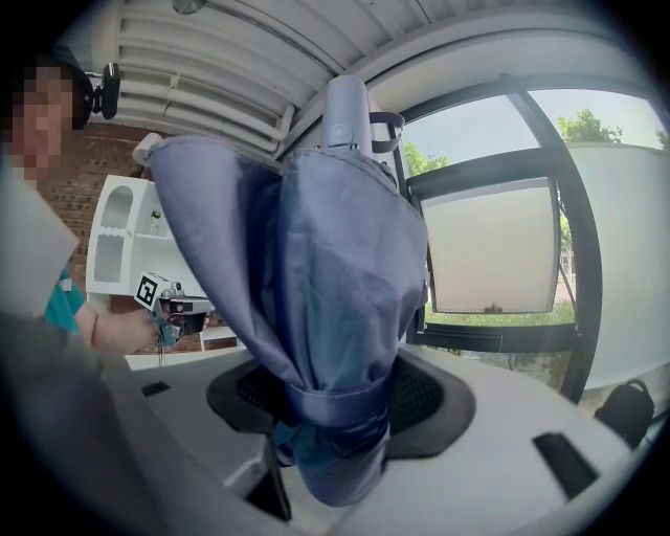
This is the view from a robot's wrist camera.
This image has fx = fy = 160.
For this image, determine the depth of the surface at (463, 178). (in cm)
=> 63.4 cm
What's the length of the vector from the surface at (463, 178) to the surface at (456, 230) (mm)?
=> 290 mm
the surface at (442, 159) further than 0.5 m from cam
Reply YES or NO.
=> YES
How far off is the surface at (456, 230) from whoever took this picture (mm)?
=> 767 mm
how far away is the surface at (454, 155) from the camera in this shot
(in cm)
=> 71.2 cm
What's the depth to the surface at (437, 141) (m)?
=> 0.779 m
